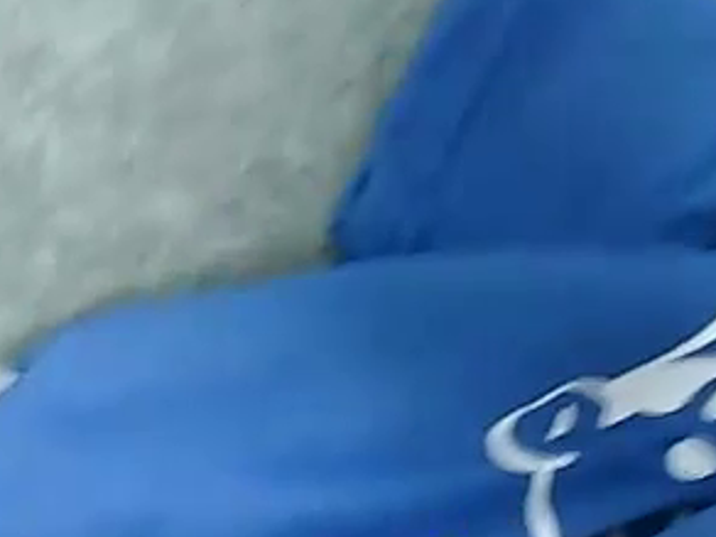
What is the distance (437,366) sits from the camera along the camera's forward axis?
0.22 m

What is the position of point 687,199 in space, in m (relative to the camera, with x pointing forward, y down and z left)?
(0.230, -0.013, -0.062)

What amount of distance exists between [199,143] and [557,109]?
0.07 meters

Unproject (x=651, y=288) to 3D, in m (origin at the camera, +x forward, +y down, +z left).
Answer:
(0.220, 0.004, -0.054)

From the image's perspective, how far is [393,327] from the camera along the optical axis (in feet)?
0.72

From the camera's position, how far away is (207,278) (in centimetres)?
23.0

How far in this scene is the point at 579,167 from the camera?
0.755ft

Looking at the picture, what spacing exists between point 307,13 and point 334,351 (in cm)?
7.0

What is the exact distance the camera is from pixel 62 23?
23.1cm

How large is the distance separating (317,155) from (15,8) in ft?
0.23

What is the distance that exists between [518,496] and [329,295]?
0.06m

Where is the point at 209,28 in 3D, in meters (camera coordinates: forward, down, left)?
(0.234, -0.049, 0.031)

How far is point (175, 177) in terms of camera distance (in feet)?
0.77

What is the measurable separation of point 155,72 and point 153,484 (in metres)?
0.09

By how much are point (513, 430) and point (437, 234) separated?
42mm

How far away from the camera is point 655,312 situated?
8.69 inches

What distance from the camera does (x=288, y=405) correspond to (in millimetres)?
218

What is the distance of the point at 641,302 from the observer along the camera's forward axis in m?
0.22
